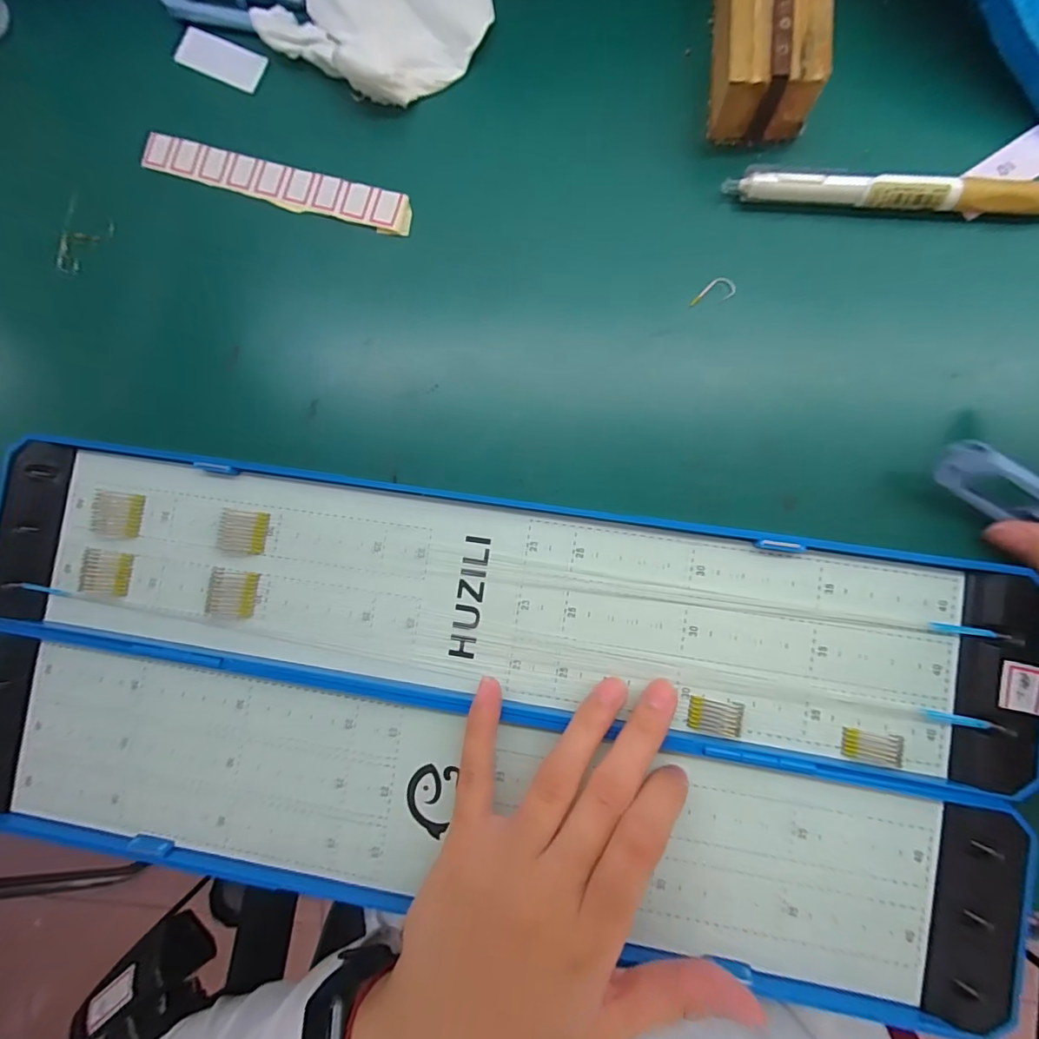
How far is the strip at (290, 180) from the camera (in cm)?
23.4
